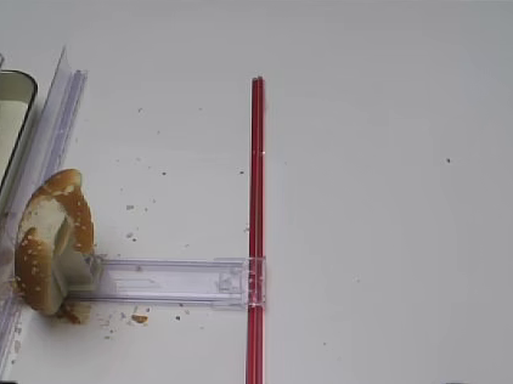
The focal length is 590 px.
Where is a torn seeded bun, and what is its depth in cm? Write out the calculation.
Position in the image: (57, 225)
Opposite edges: (32, 306), (77, 171)
Size in pixels = sqrt((77 - 32)^2 + (306 - 171)^2) = 142 px
Actual size: about 8.6 cm
Depth = focal length * actual size / size in pixels = 590 * 8.6 / 142 = 35.7 cm
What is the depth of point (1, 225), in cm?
44.1
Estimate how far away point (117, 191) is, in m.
0.465
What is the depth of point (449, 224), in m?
0.443
